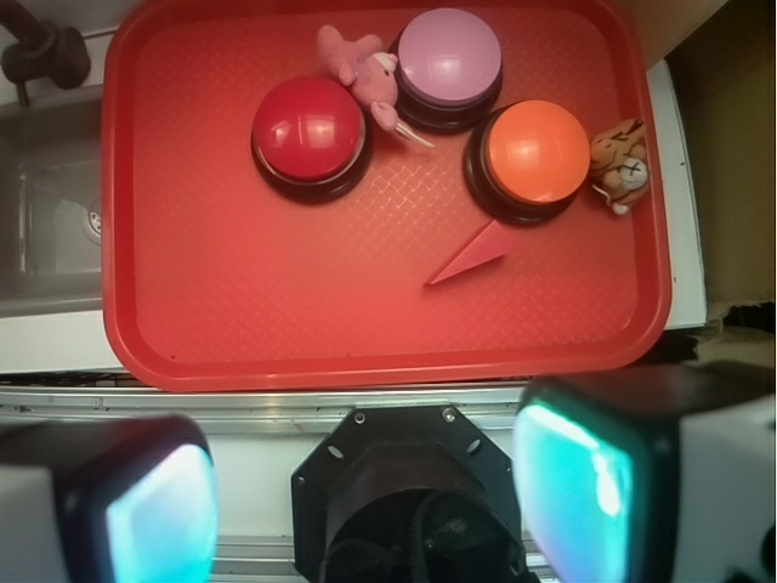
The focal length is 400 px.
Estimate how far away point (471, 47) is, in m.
0.27
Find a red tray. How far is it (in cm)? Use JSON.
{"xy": [244, 316], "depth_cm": 29.4}
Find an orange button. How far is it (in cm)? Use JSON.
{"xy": [534, 151], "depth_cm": 26.5}
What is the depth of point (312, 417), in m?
0.29
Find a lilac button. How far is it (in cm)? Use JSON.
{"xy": [449, 55], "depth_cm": 26.8}
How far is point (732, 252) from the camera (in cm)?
28.8
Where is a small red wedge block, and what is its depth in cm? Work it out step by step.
Pixel: (472, 258)
Edge pixels: (448, 279), (509, 229)
Apparent size = √((509 − 448)² + (279 − 229)²) = 79 px
Real size ≈ 5.3 cm
Distance = focal length × real size / apparent size = 400 × 5.3 / 79 = 26.8 cm
